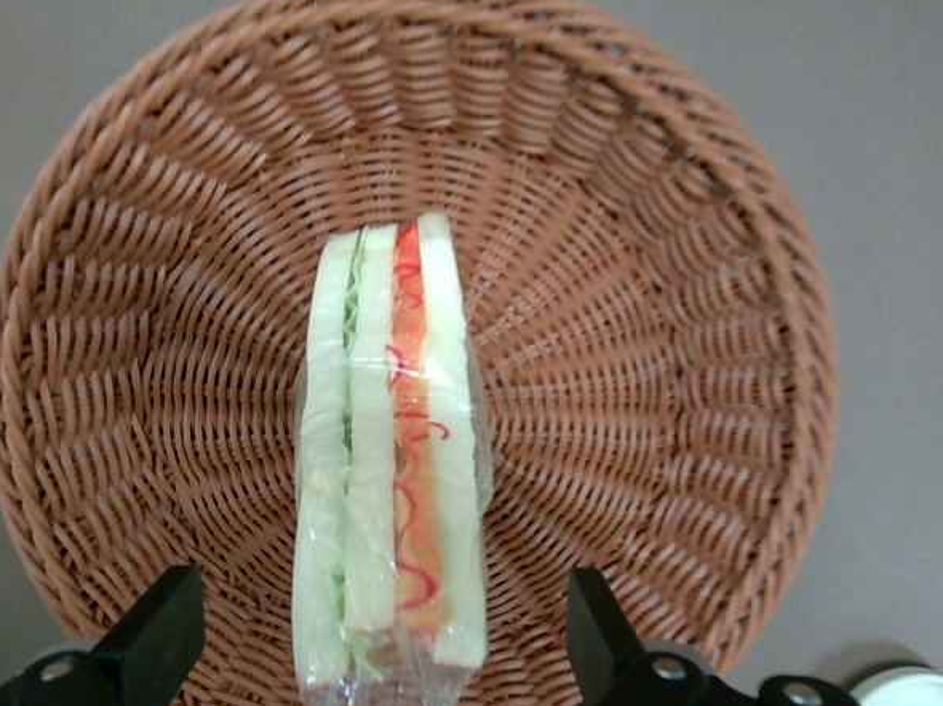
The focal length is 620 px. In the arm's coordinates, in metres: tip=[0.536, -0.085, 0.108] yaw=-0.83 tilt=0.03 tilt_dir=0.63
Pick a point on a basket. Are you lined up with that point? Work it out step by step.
Basket: at (672, 277)
Going straight down, the gripper lands at: (389, 577)
Gap right in the picture ≈ 0.104 m
Gap up in the picture ≈ 0.078 m
Picture right, in the arm's axes = (cos(yaw), sin(yaw)) = (cos(-0.83), sin(-0.83)) = (0.675, -0.738)
Picture up, in the arm's axes = (-sin(yaw), cos(yaw)) = (0.738, 0.675)
Move = gap right × picture right + gap up × picture up = 0.104 × (0.675, -0.738) + 0.078 × (0.738, 0.675) = (0.128, -0.024) m
Target = tip + move = (0.536, -0.085) + (0.128, -0.024) = (0.664, -0.109) m
Length of the move = √(0.128² + (-0.024)²) = 0.130 m
Lined up (within 0.02 m)? 0.130 ≥ 0.02, so no
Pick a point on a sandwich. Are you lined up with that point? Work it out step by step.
Sandwich: at (393, 468)
Going straight down, the gripper lands at: (389, 577)
Gap right in the picture ≈ 0.002 m
Gap up in the picture ≈ 0.028 m
Picture right, in the arm's axes = (cos(yaw), sin(yaw)) = (cos(-0.83), sin(-0.83)) = (0.675, -0.738)
Picture up, in the arm's axes = (-sin(yaw), cos(yaw)) = (0.738, 0.675)
Move = gap right × picture right + gap up × picture up = 0.002 × (0.675, -0.738) + 0.028 × (0.738, 0.675) = (0.022, 0.017) m
Target = tip + move = (0.536, -0.085) + (0.022, 0.017) = (0.558, -0.068) m
Length of the move = √(0.022² + 0.017²) = 0.028 m
Lined up (within 0.02 m)? 0.028 ≥ 0.02, so no
